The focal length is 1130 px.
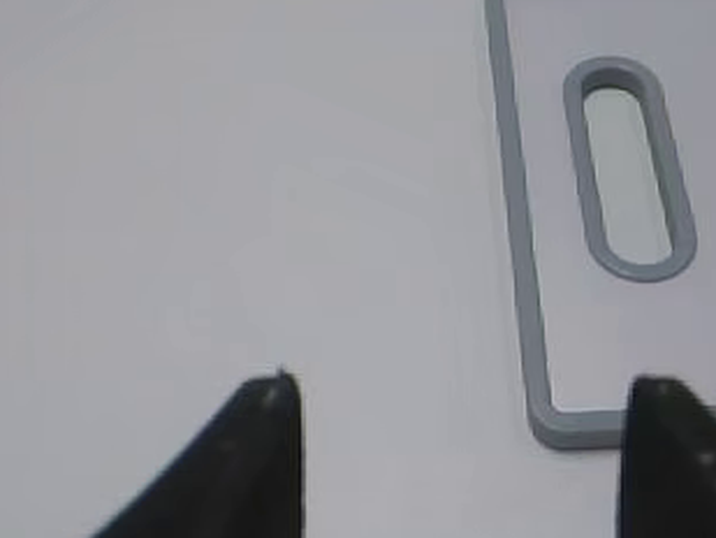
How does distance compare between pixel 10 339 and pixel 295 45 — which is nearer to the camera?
pixel 10 339

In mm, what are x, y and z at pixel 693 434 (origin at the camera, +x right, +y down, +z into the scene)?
(30, 15, 102)

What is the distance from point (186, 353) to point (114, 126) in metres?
0.121

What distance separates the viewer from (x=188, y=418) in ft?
1.305

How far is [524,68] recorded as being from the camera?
473 millimetres

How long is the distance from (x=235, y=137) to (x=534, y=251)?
13.6 cm

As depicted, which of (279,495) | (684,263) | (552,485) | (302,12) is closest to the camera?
(279,495)

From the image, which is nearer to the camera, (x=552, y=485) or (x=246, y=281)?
(x=552, y=485)

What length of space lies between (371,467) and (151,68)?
0.218 metres

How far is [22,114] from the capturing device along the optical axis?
19.40 inches

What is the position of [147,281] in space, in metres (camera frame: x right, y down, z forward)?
(-0.078, 0.004, 0.434)

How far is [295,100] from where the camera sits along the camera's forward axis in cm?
48.0

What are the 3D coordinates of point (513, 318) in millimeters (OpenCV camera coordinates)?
(55, 18, 406)

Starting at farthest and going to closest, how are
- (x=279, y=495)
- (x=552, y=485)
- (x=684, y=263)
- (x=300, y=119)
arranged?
(x=300, y=119) > (x=684, y=263) > (x=552, y=485) > (x=279, y=495)

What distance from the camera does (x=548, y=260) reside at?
0.415 m

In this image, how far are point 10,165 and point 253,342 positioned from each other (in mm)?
140

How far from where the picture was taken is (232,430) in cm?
10.5

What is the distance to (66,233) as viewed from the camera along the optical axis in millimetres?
451

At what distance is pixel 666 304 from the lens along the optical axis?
397 millimetres

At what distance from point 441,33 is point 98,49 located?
0.503 feet

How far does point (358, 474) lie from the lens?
14.92 inches

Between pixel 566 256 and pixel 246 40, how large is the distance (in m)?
0.184

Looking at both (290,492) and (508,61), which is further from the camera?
(508,61)
